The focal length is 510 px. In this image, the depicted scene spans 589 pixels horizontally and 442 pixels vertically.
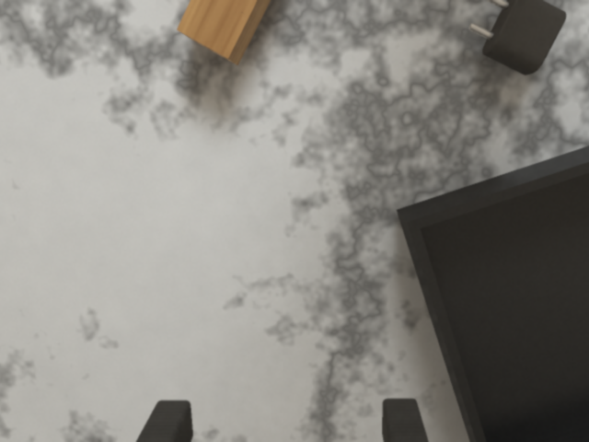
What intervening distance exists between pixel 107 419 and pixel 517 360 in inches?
11.62

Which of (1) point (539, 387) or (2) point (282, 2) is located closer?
(2) point (282, 2)

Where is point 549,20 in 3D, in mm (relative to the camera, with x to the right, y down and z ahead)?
(147, -116, 288)

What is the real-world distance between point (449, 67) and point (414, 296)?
0.499 ft

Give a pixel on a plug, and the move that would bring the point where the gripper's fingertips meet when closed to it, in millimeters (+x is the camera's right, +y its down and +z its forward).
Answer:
(522, 33), offset (134, -156, 167)

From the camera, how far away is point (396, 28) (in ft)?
1.042

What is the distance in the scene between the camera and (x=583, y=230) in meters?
0.331

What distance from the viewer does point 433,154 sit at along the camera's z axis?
13.01 inches

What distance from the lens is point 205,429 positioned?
0.375 meters

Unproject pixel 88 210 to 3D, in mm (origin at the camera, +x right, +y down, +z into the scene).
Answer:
(-136, -7, 350)

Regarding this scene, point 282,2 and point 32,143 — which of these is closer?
point 282,2

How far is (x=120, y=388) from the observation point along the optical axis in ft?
1.222

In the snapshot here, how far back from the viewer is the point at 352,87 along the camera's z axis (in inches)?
12.82

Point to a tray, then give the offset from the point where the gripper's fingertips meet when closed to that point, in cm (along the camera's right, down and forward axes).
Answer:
(577, 290), offset (19.4, 0.0, 21.6)

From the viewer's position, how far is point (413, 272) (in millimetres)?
346

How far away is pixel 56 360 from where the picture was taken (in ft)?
1.217

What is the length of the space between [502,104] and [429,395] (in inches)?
8.13

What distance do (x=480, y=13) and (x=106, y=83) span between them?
240mm
